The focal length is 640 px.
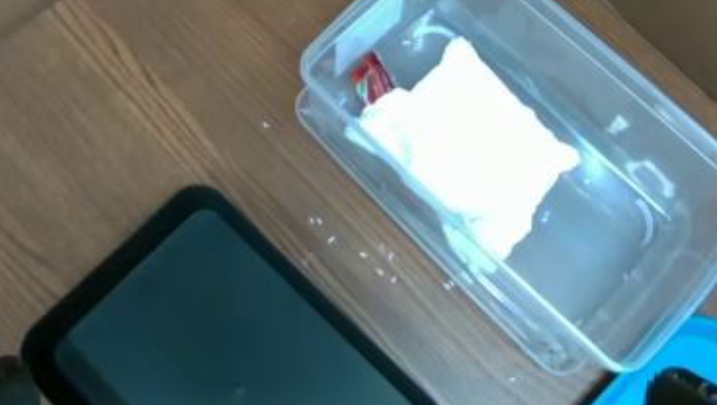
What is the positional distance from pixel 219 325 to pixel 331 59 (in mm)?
225

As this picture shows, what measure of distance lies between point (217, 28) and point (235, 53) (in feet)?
0.102

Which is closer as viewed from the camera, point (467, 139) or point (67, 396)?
point (67, 396)

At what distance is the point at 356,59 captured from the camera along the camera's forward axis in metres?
0.530

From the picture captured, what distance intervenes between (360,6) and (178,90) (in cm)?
18.3

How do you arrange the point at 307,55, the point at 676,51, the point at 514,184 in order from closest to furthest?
the point at 307,55 → the point at 514,184 → the point at 676,51

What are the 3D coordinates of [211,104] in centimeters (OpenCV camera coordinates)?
(-12.8, -8.6, 55.0)

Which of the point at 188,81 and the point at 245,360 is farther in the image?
the point at 188,81

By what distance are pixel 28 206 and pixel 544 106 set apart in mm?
449

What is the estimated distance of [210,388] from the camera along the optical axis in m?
0.488

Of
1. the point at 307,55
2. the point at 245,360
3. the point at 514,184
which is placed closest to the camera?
the point at 307,55

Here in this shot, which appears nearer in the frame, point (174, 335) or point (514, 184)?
point (174, 335)

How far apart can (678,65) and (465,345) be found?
34.7cm

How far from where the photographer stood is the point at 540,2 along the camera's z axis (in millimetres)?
492

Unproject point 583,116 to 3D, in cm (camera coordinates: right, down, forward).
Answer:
(19.6, -7.5, 55.4)

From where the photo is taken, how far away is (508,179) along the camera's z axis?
21.08 inches

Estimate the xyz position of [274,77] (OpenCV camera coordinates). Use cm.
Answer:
(-7.5, -11.2, 56.2)

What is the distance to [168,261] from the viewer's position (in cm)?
50.9

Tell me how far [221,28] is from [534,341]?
0.382 metres

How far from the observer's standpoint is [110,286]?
19.66 inches

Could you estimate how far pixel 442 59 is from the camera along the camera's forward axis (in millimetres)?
570

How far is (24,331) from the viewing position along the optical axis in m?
0.488

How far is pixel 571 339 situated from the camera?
446 millimetres
